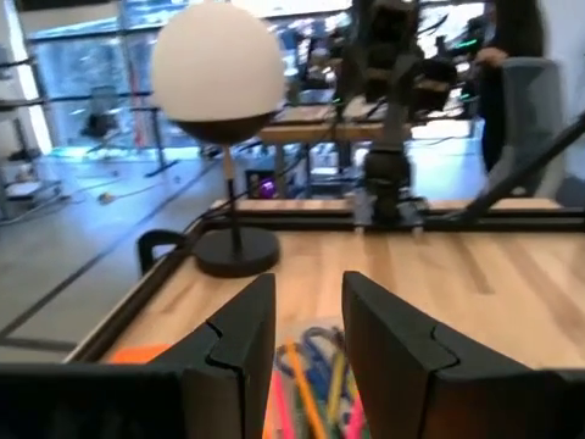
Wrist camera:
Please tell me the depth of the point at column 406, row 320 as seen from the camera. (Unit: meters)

roughly 0.076 m

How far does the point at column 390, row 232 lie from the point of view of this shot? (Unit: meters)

roughly 0.772 m

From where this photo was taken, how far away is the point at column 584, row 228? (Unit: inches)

roughly 28.8 in

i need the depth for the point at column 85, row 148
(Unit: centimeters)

roughly 515.2 cm

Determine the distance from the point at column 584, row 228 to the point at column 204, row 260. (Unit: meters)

roughly 0.681 m

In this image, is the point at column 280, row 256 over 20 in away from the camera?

yes

